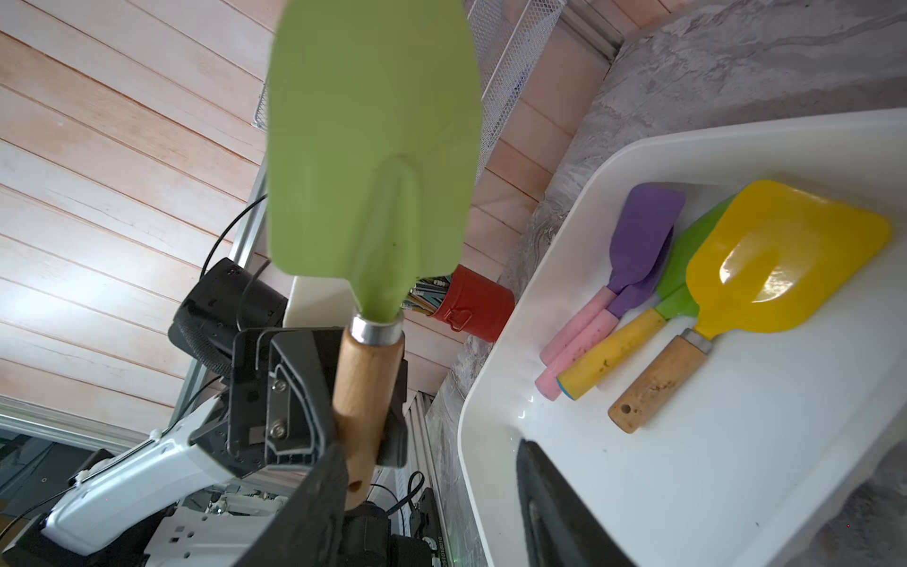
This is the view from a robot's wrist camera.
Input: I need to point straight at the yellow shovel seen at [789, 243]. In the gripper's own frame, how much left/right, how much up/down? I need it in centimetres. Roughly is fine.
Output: Move 21 cm to the right and 2 cm up.
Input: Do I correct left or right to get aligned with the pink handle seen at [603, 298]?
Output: My answer: right.
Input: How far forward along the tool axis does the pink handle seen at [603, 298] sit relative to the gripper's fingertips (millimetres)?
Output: About 214 mm.
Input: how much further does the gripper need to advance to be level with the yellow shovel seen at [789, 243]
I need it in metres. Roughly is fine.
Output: Around 0.11 m to go.
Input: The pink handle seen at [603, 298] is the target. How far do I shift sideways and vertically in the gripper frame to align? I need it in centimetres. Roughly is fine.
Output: To center the pink handle seen at [603, 298] on the tool axis, the gripper moves 17 cm to the right and 7 cm down.
